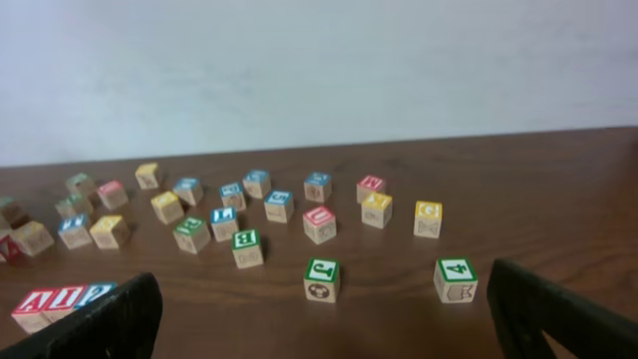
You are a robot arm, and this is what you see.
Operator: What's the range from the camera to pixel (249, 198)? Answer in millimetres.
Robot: 489 millimetres
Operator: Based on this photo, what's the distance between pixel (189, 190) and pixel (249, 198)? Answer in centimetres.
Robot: 8.7 centimetres
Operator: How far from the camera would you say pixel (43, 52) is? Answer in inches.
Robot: 21.7 inches
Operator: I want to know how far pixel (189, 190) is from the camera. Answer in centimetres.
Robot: 47.5 centimetres
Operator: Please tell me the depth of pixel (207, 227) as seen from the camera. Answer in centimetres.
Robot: 41.1 centimetres
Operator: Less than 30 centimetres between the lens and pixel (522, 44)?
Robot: no
